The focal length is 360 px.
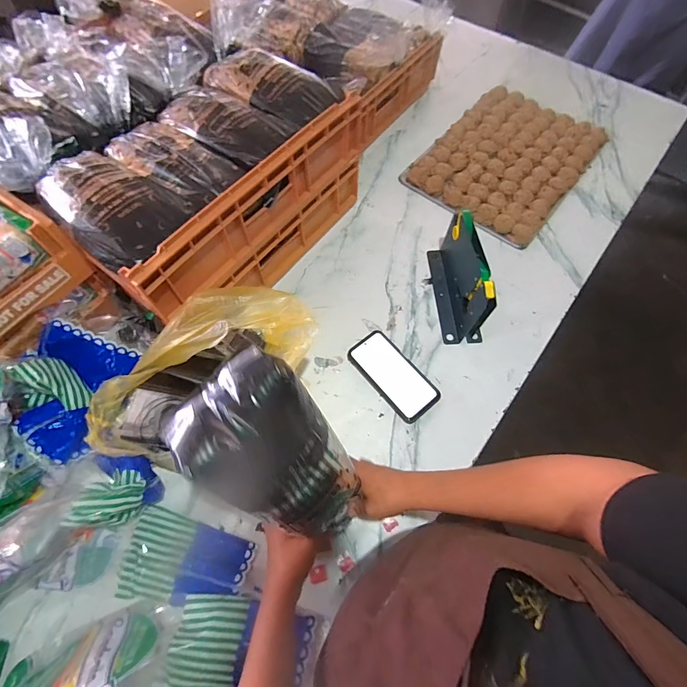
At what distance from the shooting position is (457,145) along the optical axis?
882 millimetres

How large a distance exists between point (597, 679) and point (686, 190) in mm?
2365

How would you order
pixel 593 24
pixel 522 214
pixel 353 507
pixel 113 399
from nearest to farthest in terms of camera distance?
1. pixel 353 507
2. pixel 113 399
3. pixel 522 214
4. pixel 593 24

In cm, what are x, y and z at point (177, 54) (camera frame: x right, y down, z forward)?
(-26.9, -47.0, 58.8)

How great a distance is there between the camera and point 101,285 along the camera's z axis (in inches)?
24.38

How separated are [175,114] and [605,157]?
0.964 metres

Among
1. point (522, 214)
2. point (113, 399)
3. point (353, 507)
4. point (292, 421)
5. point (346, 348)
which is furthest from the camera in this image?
point (522, 214)

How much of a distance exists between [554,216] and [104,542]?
40.56 inches

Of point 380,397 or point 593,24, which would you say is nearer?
point 380,397

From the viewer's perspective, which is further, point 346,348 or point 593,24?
point 593,24

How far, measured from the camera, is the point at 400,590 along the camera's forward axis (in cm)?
29.2

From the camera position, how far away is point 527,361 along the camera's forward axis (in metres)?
0.667

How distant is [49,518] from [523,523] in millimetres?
599

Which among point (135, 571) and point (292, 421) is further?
point (135, 571)

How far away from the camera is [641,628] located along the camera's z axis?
18.6 centimetres

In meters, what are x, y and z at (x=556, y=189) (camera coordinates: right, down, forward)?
(0.484, -0.350, 0.821)

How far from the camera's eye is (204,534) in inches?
20.36

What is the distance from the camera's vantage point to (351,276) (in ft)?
2.419

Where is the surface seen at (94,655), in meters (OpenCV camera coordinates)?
(-0.291, 0.365, 0.424)

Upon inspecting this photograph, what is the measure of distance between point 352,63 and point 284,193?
0.497m

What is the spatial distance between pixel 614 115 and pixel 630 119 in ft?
0.136

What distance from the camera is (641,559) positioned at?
0.266 metres

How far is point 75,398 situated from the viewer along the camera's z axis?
21.63 inches
